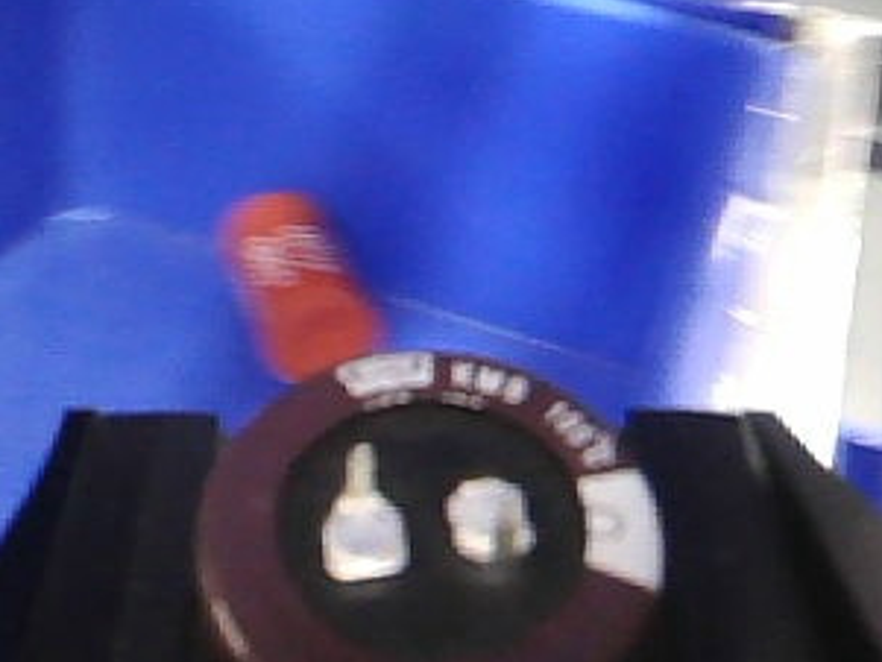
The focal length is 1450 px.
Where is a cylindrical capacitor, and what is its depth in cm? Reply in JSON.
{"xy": [429, 537], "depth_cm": 9.3}
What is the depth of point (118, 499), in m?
0.09
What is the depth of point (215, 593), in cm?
8.8
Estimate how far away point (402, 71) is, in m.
0.61
